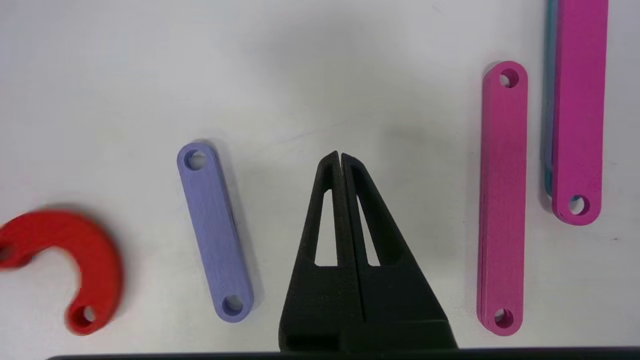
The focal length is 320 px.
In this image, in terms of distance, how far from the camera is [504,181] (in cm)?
15.0

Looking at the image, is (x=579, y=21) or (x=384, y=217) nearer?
(x=384, y=217)

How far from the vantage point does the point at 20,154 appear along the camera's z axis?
16.5 cm

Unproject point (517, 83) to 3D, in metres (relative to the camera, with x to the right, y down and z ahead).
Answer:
(0.095, -0.044, 0.151)

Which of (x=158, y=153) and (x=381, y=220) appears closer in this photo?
(x=381, y=220)

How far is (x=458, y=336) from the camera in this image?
0.155 metres

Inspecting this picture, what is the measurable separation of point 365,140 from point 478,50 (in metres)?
0.072

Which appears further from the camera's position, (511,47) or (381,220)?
(511,47)

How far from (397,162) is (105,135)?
149 mm

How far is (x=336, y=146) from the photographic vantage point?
0.526ft

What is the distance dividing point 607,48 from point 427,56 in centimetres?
8.9

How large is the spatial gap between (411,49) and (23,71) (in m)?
0.201

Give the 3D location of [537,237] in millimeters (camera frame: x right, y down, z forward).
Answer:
(107, 29, 155)

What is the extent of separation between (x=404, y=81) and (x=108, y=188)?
0.159 metres

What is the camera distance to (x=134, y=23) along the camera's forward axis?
16.6cm

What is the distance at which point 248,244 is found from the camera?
0.525 feet

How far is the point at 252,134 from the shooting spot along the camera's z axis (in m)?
0.162

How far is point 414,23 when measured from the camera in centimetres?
16.2

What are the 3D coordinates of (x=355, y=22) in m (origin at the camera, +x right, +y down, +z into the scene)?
(0.020, -0.079, 0.163)

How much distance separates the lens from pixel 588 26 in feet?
0.484

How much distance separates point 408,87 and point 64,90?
0.581ft
